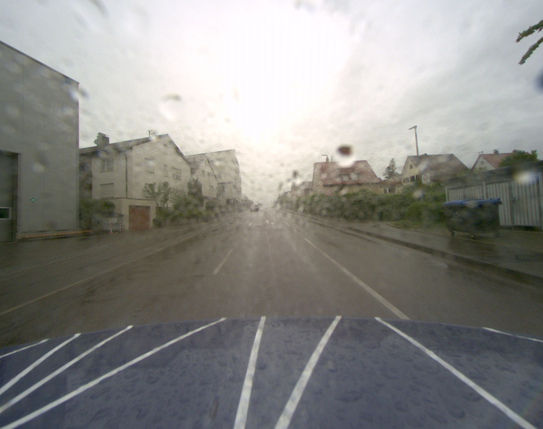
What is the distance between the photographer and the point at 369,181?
40521mm

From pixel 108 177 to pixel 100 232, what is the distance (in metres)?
10.6

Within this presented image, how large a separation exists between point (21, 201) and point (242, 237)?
12.7 m

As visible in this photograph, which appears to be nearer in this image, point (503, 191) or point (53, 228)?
point (503, 191)

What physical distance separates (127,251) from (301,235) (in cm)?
781

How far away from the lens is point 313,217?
76.2 ft

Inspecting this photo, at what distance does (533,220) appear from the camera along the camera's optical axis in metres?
7.69

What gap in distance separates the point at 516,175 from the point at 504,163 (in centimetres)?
3906

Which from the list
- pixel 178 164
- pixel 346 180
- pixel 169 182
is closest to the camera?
pixel 169 182

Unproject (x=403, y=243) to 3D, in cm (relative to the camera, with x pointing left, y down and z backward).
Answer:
(-473, 101, -824)

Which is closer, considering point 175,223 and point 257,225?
point 257,225

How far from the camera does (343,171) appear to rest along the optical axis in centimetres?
4142

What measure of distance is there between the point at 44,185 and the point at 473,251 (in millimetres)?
21145

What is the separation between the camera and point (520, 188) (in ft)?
26.2

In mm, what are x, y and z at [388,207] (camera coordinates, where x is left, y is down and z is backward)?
(-9737, -605, -19081)

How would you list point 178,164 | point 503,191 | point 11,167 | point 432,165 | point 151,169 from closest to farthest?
point 503,191
point 11,167
point 151,169
point 178,164
point 432,165

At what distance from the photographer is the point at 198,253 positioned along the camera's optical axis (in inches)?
332

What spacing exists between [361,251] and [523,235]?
5488mm

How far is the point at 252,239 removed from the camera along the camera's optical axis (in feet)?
36.1

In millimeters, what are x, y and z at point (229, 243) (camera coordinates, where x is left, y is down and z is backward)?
(1973, 1331, -10319)

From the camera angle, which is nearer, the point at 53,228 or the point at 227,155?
the point at 53,228

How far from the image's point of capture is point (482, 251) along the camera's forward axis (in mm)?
6717

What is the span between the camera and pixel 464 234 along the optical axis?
25.7 ft
